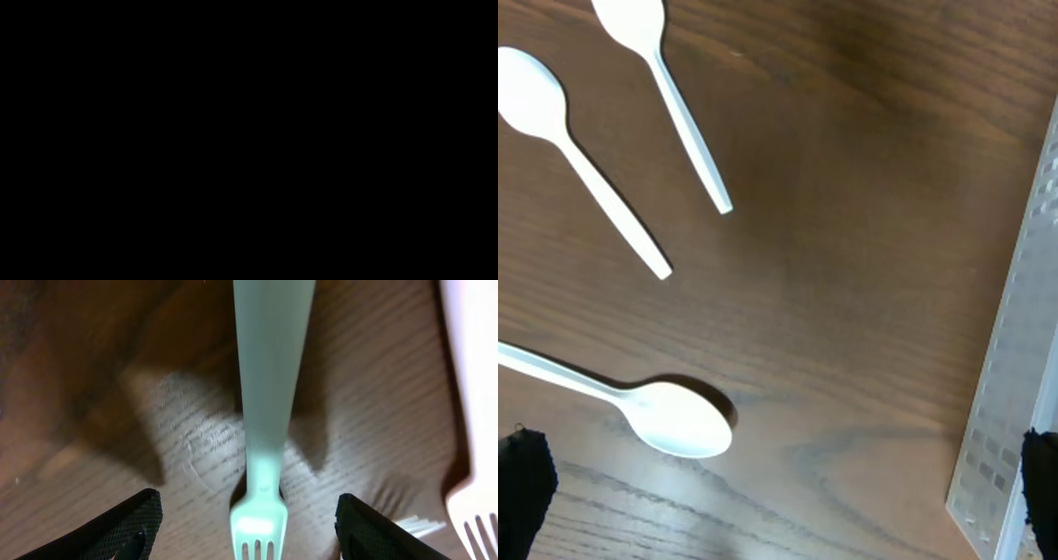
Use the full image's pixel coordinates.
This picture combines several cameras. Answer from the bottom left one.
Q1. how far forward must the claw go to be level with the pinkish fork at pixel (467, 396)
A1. 1.5 cm

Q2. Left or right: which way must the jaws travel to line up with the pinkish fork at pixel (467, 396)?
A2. right

